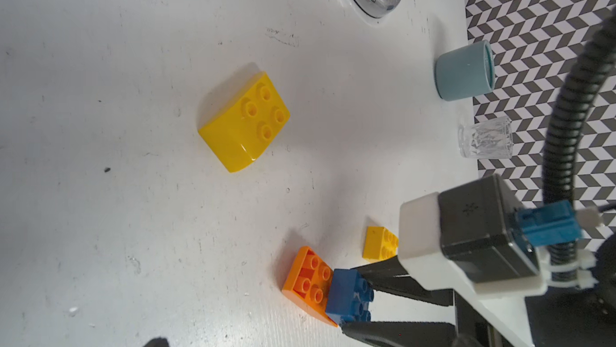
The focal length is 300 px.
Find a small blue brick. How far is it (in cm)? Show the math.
Position in the image: (351, 292)
Edges: (328, 294), (372, 301)
Size in the image = √((372 - 328)² + (301 - 294)²) = 45 px
Physical size ≈ 3.3 cm
Depth = focal length × physical size / size in the image = 300 × 3.3 / 45 = 22.0 cm
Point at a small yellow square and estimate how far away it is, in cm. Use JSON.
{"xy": [381, 242], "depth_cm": 29.8}
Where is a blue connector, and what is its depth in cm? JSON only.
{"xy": [547, 223], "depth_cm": 11.4}
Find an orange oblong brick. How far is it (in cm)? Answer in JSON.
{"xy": [309, 277], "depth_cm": 21.7}
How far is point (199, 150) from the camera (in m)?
0.182
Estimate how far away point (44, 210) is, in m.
0.127
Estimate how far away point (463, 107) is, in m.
0.601
